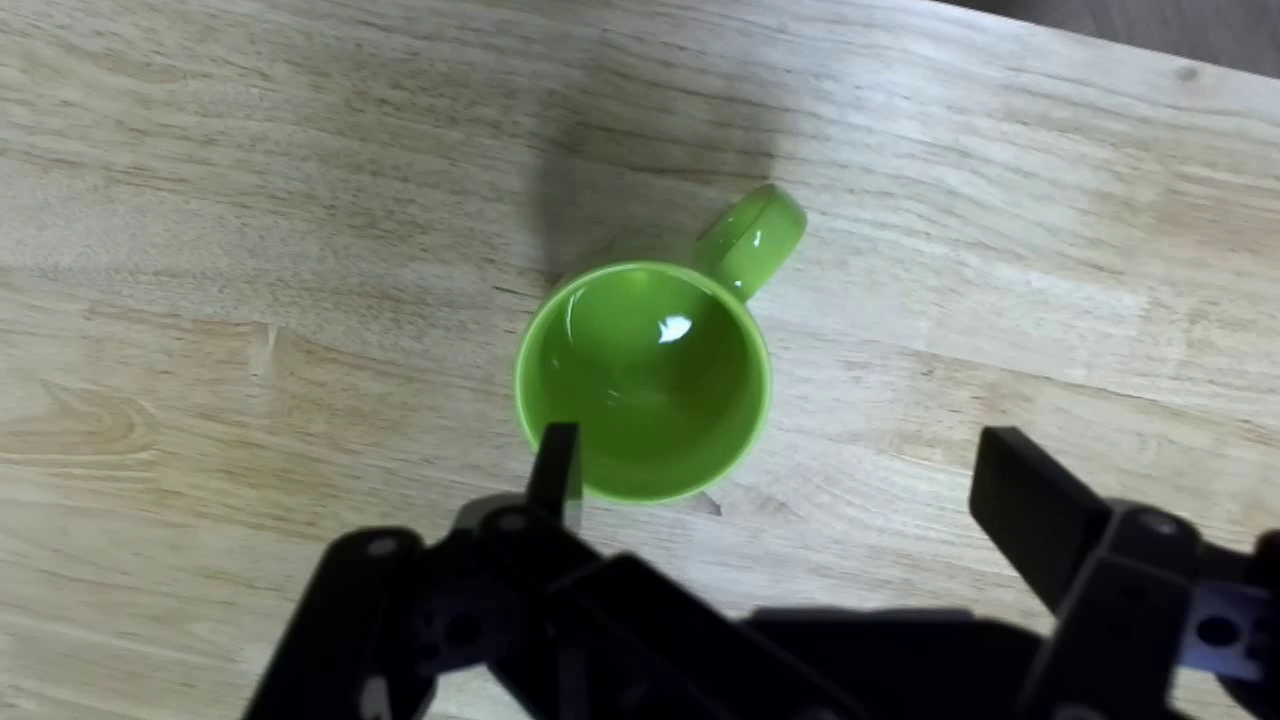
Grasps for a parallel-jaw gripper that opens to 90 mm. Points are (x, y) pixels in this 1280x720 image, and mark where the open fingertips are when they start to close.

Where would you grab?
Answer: [[557, 248], [783, 358]]

